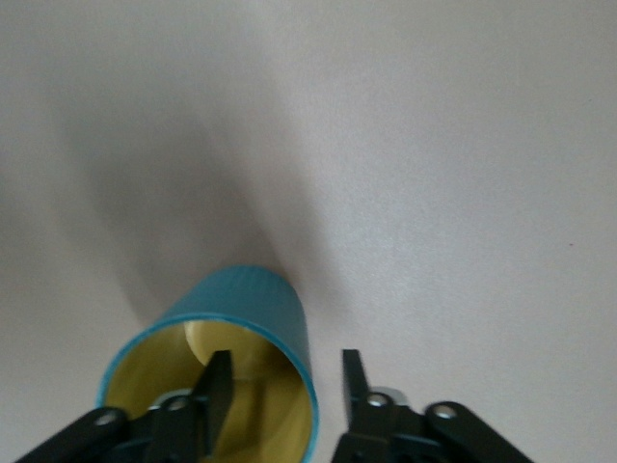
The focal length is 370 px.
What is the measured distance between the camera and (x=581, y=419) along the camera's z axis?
0.244 m

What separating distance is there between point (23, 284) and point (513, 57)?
1.053 feet

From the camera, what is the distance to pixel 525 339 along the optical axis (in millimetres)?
237

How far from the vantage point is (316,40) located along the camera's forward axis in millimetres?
211

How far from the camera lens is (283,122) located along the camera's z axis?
0.709 ft

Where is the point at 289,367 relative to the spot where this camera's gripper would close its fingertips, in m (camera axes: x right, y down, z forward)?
(-0.002, 0.019, 0.055)

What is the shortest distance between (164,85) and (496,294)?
0.774 ft

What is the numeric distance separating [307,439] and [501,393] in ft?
0.526

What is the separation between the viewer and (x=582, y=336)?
0.237 meters

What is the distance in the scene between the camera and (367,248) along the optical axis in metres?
0.227

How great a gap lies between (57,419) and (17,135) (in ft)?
0.578

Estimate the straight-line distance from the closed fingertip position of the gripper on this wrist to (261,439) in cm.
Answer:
3.8

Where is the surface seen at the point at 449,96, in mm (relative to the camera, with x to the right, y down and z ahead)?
(81, -79, 217)

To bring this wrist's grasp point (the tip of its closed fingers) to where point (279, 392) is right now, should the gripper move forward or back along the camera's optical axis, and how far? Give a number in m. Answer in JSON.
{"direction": "forward", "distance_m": 0.038}

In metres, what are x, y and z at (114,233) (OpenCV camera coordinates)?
(-0.117, 0.001, 0.222)

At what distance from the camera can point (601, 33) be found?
0.214 metres

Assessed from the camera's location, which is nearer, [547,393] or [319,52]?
[319,52]

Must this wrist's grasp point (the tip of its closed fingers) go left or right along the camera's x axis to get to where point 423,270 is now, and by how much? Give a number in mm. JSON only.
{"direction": "right", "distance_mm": 80}

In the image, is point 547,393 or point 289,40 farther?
point 547,393

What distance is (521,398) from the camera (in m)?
0.242

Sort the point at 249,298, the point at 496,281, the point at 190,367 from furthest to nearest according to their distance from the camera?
1. the point at 496,281
2. the point at 190,367
3. the point at 249,298

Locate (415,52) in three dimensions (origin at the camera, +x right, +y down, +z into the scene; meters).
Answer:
(0.060, -0.104, 0.213)

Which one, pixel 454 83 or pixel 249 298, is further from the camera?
pixel 454 83

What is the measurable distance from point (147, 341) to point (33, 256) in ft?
0.354

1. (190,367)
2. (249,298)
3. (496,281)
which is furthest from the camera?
(496,281)

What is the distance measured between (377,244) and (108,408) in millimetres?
161

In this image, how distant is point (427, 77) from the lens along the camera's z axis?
215 millimetres
